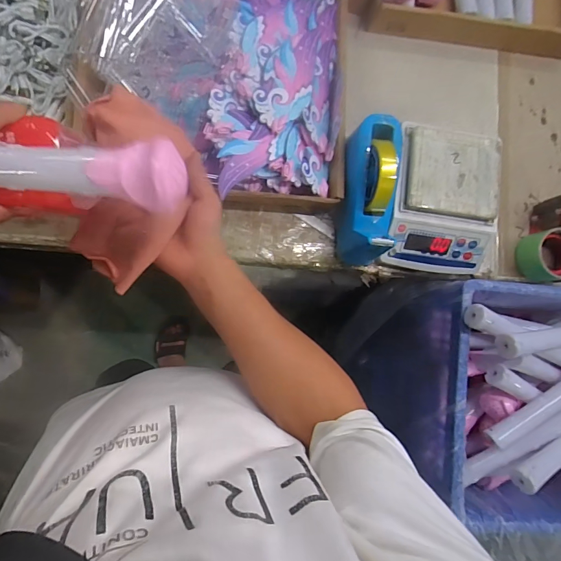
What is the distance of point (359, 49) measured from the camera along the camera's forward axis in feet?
2.12

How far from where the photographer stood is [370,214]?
20.73 inches

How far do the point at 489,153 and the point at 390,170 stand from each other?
0.21m

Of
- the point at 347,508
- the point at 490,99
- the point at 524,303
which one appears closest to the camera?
the point at 347,508

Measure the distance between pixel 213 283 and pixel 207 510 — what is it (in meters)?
0.20

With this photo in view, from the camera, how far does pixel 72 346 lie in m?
1.18

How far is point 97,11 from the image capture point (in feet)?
1.60

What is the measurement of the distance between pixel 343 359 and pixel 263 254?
1.099 feet

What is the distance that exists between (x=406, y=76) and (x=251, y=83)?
320mm

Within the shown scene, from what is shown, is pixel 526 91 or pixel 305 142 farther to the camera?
pixel 526 91

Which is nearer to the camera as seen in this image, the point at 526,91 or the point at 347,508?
the point at 347,508

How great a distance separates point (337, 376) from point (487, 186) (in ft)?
1.34

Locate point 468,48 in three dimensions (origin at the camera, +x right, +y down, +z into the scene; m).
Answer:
(0.344, -0.423, 0.672)

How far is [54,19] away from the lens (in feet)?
1.66

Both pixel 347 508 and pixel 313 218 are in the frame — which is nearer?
pixel 347 508

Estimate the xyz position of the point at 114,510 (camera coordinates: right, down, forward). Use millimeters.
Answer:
(-105, 145, 232)

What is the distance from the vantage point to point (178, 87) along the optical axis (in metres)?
0.52

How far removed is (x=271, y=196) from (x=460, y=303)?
317 millimetres

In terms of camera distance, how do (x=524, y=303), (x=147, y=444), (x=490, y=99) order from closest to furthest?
(x=147, y=444)
(x=524, y=303)
(x=490, y=99)

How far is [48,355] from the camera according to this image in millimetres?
1156

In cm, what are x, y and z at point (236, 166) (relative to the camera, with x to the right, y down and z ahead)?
(-6.2, -15.9, 51.3)

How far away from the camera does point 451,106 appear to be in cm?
68.4

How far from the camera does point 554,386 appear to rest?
56.2 centimetres
